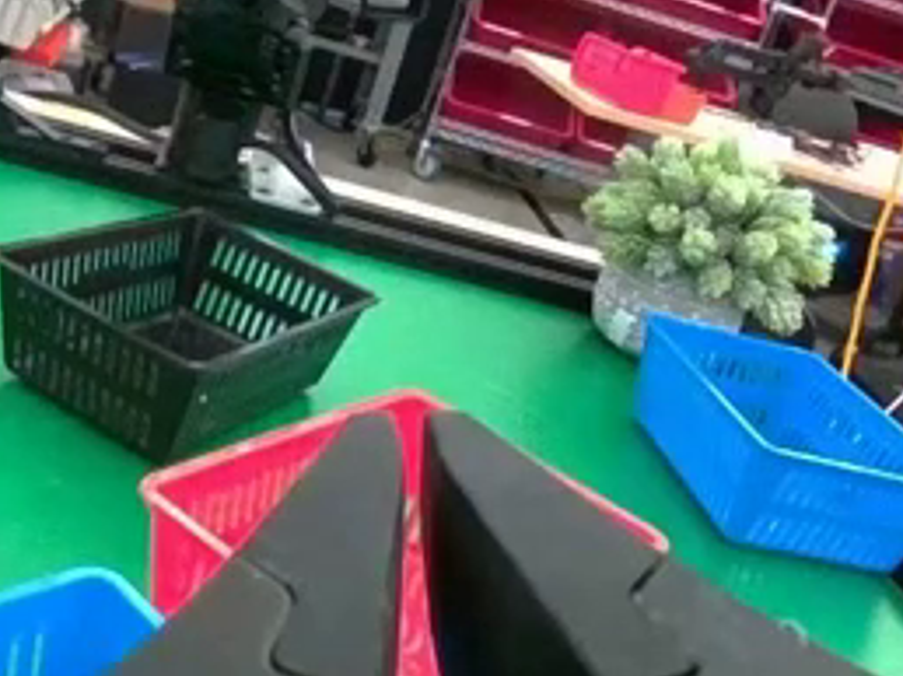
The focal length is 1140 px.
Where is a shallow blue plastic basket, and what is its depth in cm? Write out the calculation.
Location: (817, 481)
Edges: (648, 340), (901, 554)
Size in the image = sqrt((901 - 648)^2 + (554 - 340)^2) = 331 px
Physical size ≈ 15.5 cm
Distance = focal length * physical size / size in the image = 1140 * 15.5 / 331 = 53.4 cm
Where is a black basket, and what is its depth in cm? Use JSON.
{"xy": [169, 302], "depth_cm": 56.9}
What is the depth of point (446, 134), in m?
4.615
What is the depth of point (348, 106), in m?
4.736
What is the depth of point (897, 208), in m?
2.606
